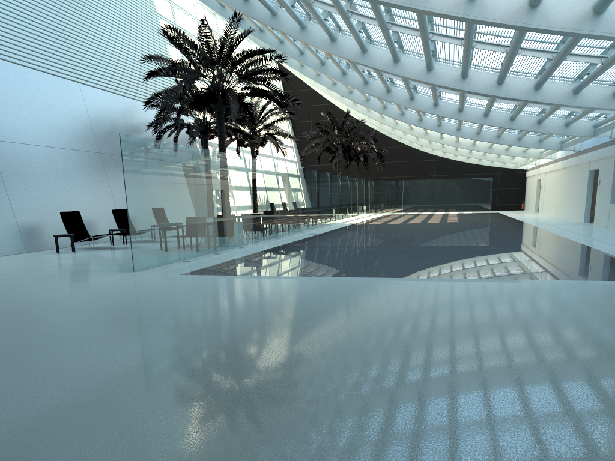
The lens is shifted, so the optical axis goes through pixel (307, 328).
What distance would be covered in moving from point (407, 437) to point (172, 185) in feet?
33.8

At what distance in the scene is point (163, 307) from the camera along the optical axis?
696cm

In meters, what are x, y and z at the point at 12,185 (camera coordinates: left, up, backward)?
(8.68, 4.21, -15.43)

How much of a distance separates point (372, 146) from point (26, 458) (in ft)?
115

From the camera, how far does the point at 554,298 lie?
687 cm

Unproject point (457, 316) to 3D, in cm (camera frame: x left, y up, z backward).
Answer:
(-171, 13, -599)

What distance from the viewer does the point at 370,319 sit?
19.5ft

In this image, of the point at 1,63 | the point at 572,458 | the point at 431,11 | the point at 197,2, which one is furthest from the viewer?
the point at 197,2

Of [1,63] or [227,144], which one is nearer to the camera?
[1,63]

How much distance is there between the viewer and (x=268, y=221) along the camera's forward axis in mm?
18222

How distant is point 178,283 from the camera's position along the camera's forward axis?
893cm

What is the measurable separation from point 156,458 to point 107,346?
2604 millimetres

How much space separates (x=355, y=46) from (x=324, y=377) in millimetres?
13555

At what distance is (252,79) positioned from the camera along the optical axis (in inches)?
581

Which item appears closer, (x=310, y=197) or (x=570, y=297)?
(x=570, y=297)

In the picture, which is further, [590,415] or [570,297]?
[570,297]

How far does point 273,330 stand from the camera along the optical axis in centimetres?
557

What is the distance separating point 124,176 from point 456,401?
8.71 metres

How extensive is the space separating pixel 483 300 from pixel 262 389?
4097 mm

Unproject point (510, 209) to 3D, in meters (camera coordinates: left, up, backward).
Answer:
(-16.71, 9.71, -43.05)

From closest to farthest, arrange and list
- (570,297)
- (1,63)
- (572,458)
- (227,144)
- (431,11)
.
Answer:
(572,458), (570,297), (431,11), (1,63), (227,144)

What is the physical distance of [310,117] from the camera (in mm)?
45419

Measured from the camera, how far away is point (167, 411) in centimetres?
348
